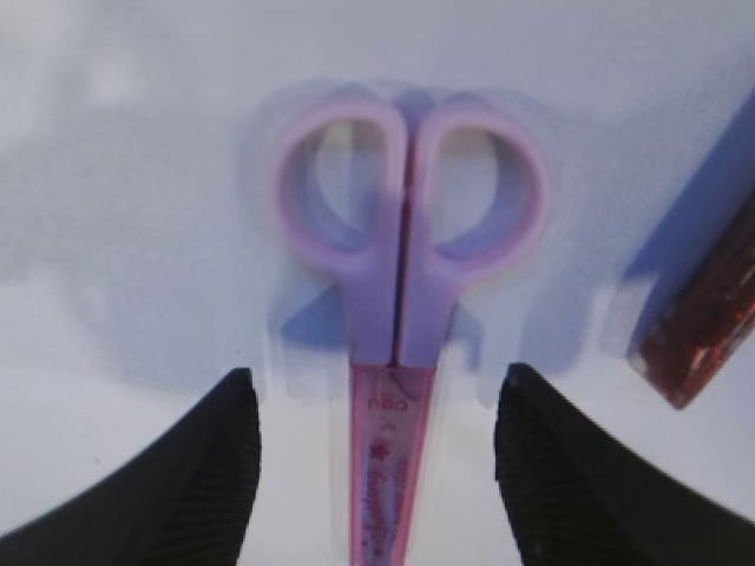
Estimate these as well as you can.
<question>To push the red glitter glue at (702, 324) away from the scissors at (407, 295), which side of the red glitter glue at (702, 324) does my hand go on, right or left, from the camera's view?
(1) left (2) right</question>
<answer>(1)</answer>
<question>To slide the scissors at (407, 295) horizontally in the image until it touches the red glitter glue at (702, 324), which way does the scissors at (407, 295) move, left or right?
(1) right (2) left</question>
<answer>(1)</answer>
